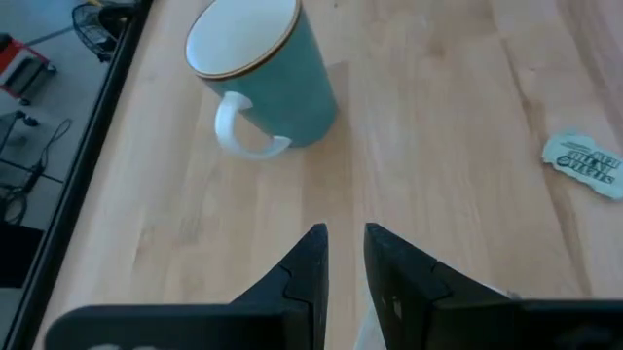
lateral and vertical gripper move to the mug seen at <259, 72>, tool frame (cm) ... 4.7 left, then 5.0 up
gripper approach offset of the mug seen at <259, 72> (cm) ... 12.3
